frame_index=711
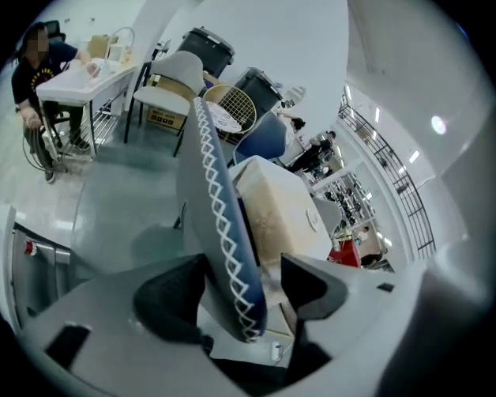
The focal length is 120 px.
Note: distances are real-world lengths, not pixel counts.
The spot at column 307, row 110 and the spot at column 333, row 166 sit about 3.0 m from each other.
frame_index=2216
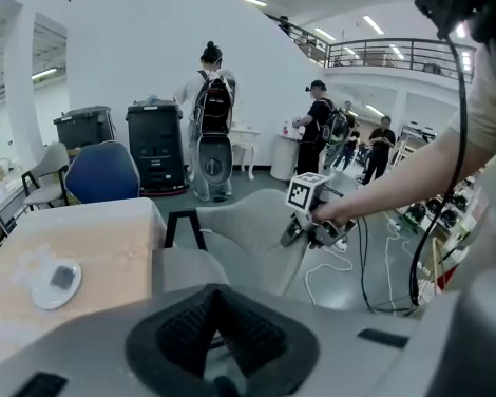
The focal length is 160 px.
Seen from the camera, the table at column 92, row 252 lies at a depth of 0.3 m.
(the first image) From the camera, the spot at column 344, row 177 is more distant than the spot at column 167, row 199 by 3.3 m.
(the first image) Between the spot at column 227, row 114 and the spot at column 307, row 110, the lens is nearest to the spot at column 227, row 114.
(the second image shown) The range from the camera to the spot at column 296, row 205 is 0.4 m.
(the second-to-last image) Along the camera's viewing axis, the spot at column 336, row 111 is 2.4 m out.
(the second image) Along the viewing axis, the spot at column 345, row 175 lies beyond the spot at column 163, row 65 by 2.5 m.
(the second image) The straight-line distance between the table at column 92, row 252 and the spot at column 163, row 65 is 2.4 m.
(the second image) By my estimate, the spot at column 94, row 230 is 0.4 m from the camera.
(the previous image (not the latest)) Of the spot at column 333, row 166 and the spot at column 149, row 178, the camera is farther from the spot at column 333, row 166.
